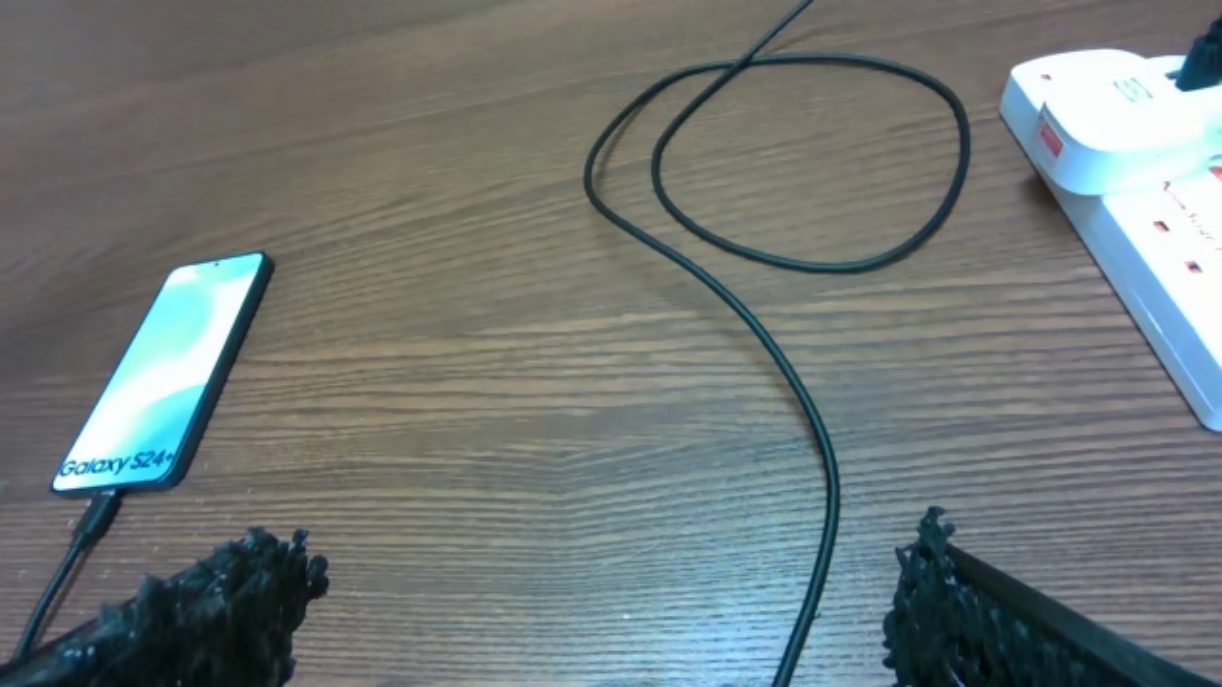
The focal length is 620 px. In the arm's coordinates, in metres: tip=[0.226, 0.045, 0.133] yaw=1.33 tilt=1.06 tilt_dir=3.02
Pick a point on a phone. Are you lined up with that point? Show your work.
Phone: pixel (134, 449)
Spot straight below the gripper: (691, 684)
Gap right in the image: about -0.285 m
Gap up in the image: about 0.110 m
Image right, in the arm's axes = (cos(yaw), sin(yaw)) = (cos(1.33), sin(1.33)) = (0.238, 0.971)
Image up, in the arm's axes = (-sin(yaw), cos(yaw)) = (-0.971, 0.238)
Move = gap right * image right + gap up * image up = -0.285 * (0.238, 0.971) + 0.110 * (-0.971, 0.238) = (-0.175, -0.251) m
Target = tip + move = (0.226, 0.045) + (-0.175, -0.251) = (0.051, -0.206) m
Length of the move = sqrt((-0.175)^2 + (-0.251)^2) = 0.306 m
Lined up (within 0.02 m)? 0.306 >= 0.02, so no
